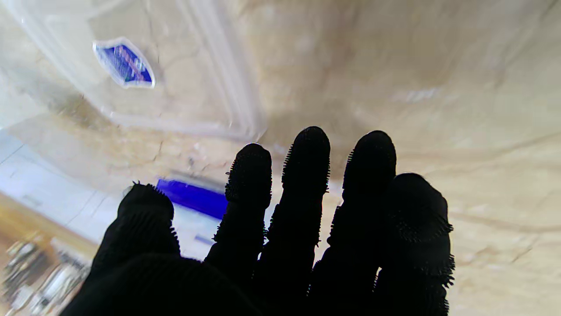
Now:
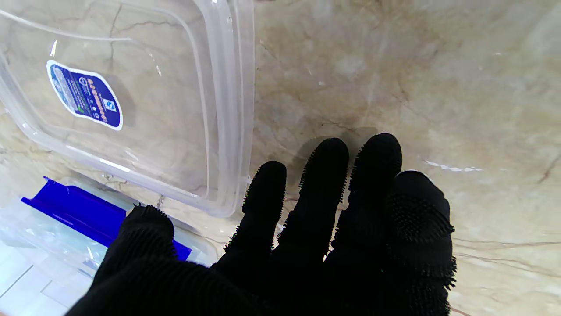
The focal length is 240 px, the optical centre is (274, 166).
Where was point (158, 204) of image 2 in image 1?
hidden
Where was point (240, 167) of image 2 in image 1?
[267, 138]
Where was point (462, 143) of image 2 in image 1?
[413, 74]
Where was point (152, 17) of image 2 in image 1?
[177, 54]
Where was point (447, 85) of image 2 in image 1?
[377, 34]
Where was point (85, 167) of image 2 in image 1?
[177, 164]
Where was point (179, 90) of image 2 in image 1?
[209, 95]
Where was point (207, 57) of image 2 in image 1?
[216, 68]
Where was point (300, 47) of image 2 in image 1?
[267, 42]
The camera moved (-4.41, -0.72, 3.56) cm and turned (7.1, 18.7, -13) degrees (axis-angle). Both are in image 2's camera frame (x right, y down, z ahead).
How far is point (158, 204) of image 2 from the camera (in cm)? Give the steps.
In image 1: hidden, so can't triangulate
Estimated depth ≈ 21.7 cm
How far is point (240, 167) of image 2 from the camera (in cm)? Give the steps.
In image 1: (267, 138)
Lens distortion: small
Without the rotation = (267, 138) rotated by (-7.1, -18.7, 13) degrees = (189, 157)
Parallax in x = 189 - 240 = -51 px
Pixels from centre = 189 - 274 = -85 px
Depth = (focal length × move right - pixels from centre × move ahead) / parallax = (240 × (-4.41) - (-85) × 3.56) / (-51) = (-1058.4 - (-302.6)) / (-51) = -755.8 / (-51) = 14.8 cm
